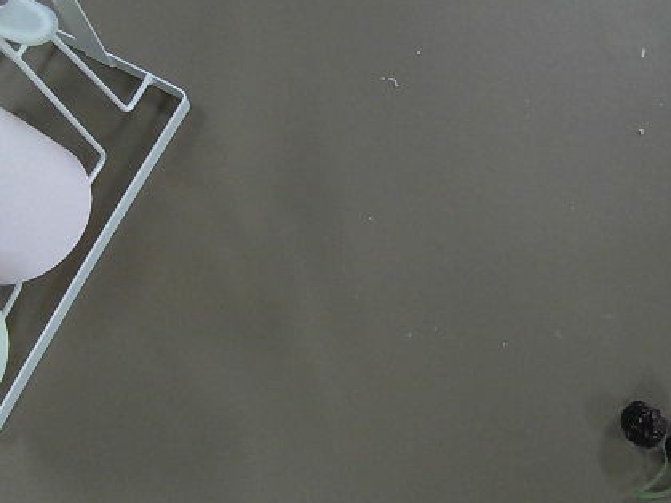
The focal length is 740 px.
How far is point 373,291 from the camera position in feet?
1.441

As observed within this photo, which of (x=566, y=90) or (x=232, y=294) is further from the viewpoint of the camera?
(x=566, y=90)

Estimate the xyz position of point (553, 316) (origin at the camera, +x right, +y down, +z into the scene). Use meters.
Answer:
(0.129, 0.039, 0.439)

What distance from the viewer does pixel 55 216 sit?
0.339m

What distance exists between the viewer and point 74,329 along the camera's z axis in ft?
1.411

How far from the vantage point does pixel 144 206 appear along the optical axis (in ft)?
1.471

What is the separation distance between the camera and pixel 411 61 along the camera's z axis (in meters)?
0.475

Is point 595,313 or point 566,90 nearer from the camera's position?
point 595,313

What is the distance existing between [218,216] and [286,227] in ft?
0.137

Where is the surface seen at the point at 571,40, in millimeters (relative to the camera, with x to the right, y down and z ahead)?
(153, -137, 482)

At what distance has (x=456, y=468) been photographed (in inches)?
16.41

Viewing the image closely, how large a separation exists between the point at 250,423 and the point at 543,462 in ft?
0.550

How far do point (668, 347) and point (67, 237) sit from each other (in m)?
0.339

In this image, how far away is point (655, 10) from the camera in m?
0.489

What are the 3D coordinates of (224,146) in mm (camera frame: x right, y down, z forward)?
(-68, -65, 458)

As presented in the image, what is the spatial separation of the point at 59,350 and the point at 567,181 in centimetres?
31.9

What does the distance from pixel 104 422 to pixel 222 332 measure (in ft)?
0.267

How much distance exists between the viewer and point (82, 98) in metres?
0.464

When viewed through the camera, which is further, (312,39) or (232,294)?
(312,39)

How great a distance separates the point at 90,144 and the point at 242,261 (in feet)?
0.389

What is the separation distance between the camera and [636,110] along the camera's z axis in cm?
47.2
